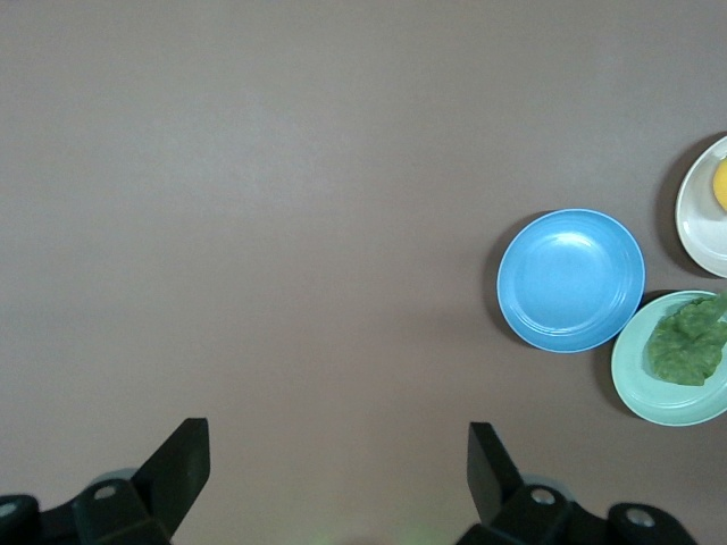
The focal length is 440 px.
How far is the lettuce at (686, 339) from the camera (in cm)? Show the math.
Physical size ≈ 11.9 cm
Edge pixels: (686, 303), (686, 385)
Apparent size = 385 - 303 = 82 px
Distance = focal length * physical size / apparent size = 440 * 11.9 / 82 = 63.9 cm
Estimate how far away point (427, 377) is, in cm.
64.6
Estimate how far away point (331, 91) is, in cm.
57.9
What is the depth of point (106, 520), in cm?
9.3
